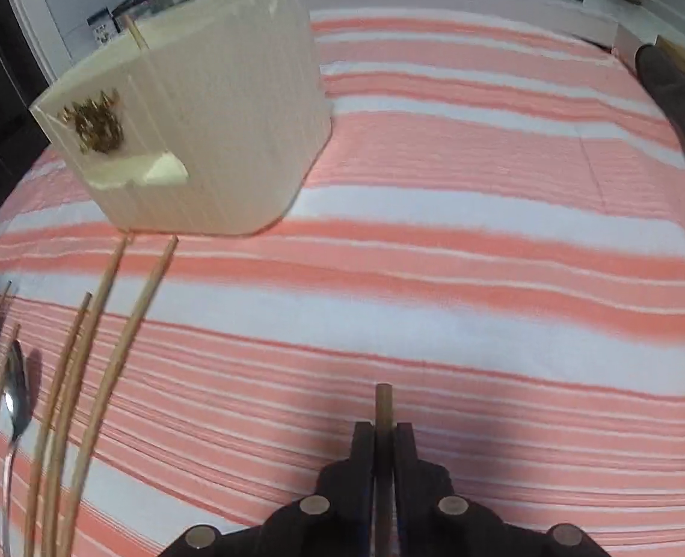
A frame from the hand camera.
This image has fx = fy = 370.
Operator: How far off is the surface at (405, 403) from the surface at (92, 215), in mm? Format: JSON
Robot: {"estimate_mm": 302}
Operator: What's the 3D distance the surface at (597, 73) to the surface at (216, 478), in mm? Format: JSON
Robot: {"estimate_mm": 482}
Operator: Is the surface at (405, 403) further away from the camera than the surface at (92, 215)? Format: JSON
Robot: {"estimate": false}
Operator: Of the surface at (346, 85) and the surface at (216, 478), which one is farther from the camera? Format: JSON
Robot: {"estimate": "surface at (346, 85)"}
